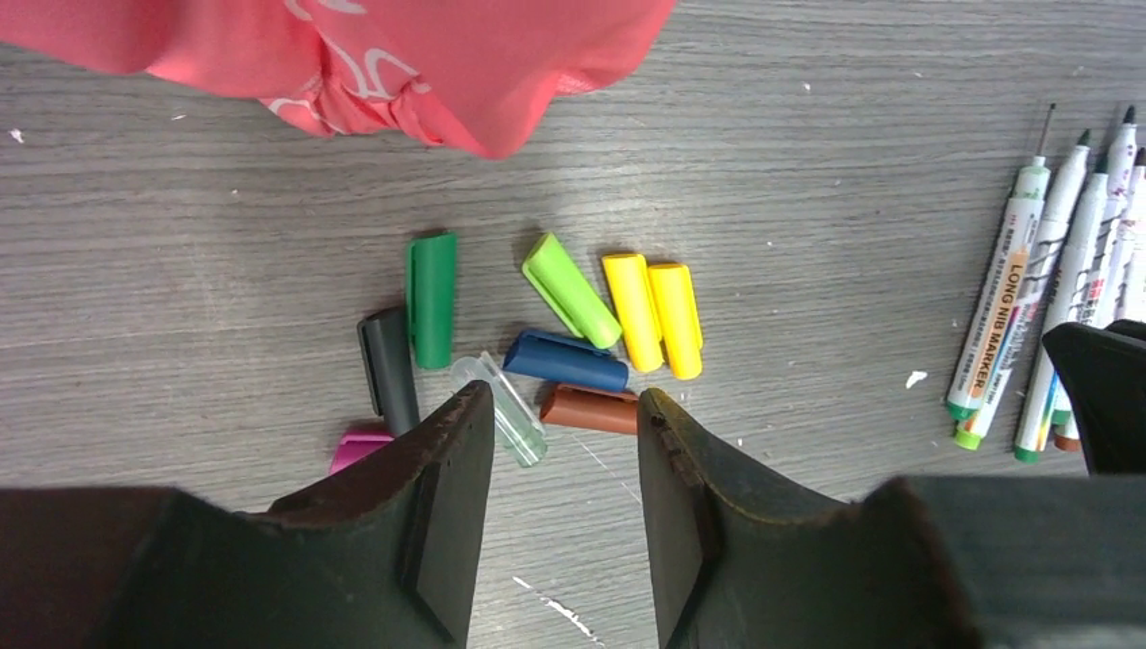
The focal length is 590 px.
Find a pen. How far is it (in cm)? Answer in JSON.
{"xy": [976, 364], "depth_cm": 24.1}
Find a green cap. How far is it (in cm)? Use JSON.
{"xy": [431, 253], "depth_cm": 16.8}
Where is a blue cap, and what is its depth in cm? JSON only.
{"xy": [550, 357], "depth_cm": 18.8}
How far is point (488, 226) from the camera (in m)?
0.180
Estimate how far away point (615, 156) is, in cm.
18.4
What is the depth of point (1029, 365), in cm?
25.7
